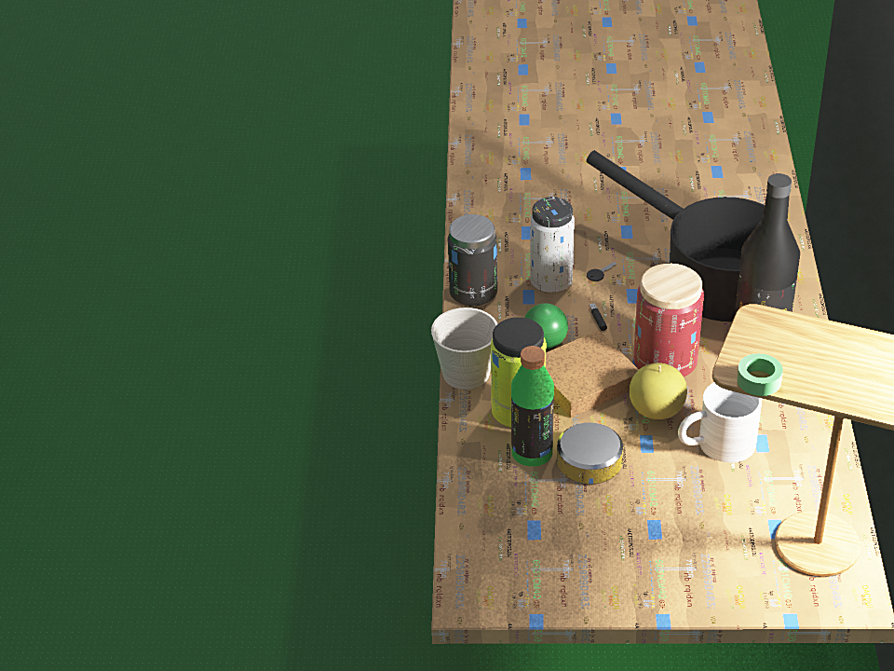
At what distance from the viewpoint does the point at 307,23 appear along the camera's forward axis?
4.674 meters

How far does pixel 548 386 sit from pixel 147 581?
131.0 cm

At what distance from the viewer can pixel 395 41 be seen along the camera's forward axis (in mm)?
4594

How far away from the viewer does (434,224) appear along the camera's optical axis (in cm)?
399.5

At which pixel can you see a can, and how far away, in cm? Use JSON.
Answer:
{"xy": [589, 453], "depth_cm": 220.2}

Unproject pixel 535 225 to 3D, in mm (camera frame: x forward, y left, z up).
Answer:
(2426, -125, 156)

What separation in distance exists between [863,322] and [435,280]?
106.5 centimetres

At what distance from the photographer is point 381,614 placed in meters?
3.132

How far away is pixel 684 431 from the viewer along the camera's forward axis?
2.208 meters

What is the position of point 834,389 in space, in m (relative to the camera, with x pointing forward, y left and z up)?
(1.900, -0.428, -0.059)

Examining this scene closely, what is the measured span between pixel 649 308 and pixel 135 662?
4.259 ft

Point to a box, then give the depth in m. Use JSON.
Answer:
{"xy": [589, 373], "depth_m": 2.327}

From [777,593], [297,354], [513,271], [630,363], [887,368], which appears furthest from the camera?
[297,354]

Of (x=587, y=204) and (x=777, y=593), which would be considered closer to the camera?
(x=777, y=593)

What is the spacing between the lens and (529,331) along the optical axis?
2.220 m

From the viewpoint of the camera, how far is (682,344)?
7.556 ft

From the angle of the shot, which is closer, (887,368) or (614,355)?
(887,368)

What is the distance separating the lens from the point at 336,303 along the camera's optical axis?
3.792 m

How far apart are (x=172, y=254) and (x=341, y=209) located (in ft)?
1.346
